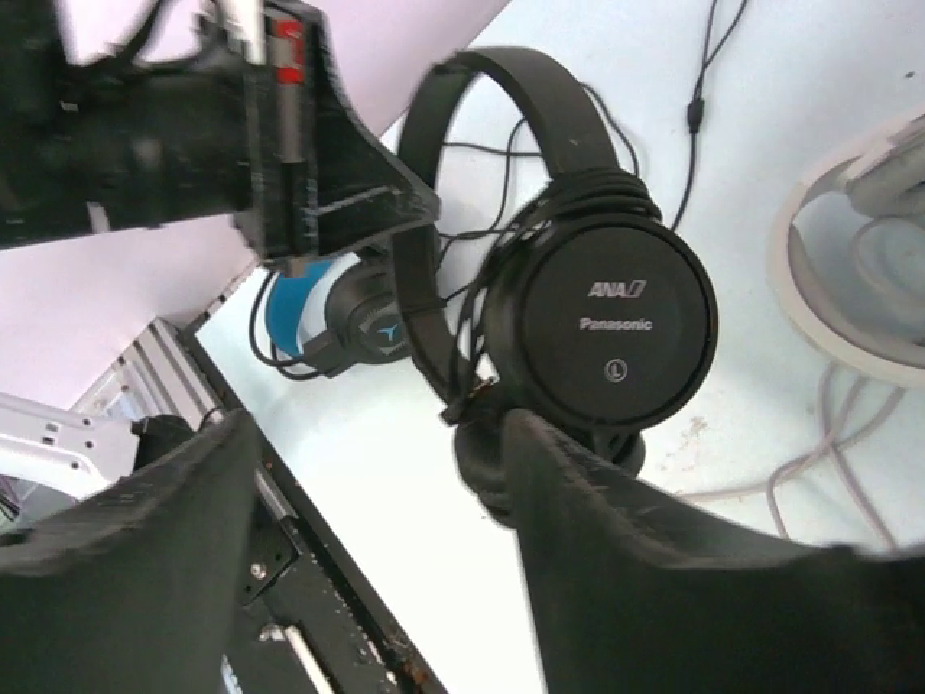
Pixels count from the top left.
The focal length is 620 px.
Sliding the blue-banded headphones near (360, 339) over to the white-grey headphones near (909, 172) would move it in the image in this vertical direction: up.
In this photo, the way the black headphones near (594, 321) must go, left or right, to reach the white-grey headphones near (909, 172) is right.
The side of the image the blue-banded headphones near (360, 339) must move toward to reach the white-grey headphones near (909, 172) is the right.
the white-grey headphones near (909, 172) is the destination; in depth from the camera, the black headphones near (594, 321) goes farther
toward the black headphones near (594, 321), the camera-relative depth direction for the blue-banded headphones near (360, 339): closer
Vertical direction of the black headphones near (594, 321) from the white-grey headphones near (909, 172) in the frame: down
